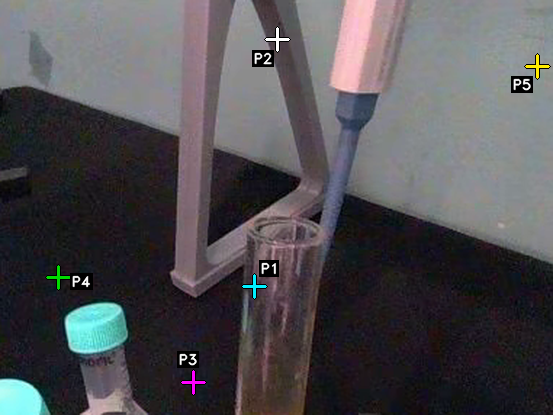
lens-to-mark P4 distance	42cm
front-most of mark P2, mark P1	mark P1
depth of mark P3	33cm
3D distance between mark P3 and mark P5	28cm
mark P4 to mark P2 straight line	23cm
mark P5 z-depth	36cm
